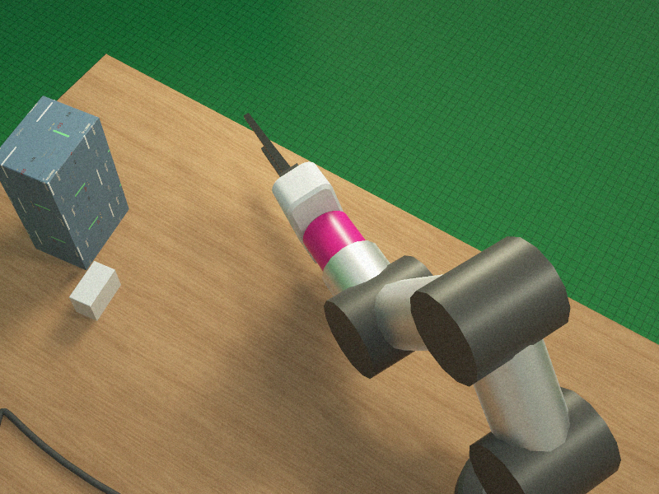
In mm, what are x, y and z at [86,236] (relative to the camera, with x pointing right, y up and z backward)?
(-261, 11, -928)

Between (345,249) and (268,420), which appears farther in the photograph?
(268,420)

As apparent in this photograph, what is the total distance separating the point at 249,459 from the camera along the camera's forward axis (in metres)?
0.85

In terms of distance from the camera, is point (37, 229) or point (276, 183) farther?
point (37, 229)

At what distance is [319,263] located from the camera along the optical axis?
2.779 ft

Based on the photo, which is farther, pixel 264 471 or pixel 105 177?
pixel 105 177

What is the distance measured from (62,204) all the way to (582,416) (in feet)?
1.72

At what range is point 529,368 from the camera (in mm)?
650

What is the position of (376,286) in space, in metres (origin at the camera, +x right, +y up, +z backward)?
(0.042, -0.035, -0.784)

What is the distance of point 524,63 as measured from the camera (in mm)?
2105

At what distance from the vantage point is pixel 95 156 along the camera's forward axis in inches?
34.79

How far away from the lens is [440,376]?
0.90m

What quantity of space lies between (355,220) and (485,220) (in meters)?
0.92

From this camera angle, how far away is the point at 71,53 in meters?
2.10

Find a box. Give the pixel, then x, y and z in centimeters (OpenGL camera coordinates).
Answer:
[63, 181], at (-25.9, 6.4, -84.2)

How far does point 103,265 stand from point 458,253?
0.39 meters

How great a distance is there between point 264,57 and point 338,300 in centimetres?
142.7

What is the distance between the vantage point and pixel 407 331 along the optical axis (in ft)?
2.37
